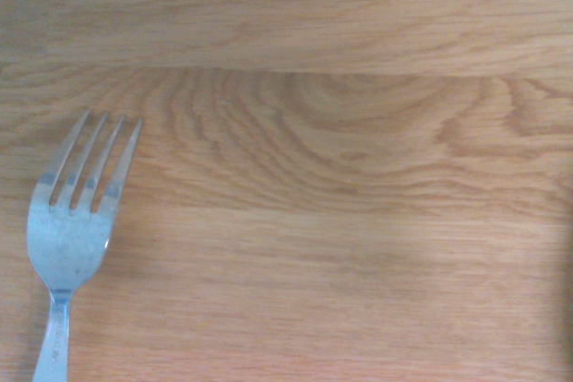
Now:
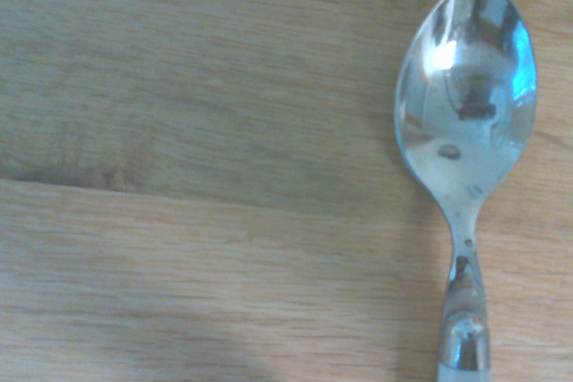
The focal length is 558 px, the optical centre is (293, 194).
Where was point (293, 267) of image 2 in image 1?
out of view
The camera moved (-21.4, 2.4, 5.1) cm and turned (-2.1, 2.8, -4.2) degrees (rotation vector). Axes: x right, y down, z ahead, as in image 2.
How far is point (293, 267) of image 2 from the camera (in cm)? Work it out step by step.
In image 1: out of view, so can't triangulate
Estimated depth ≈ 16.5 cm
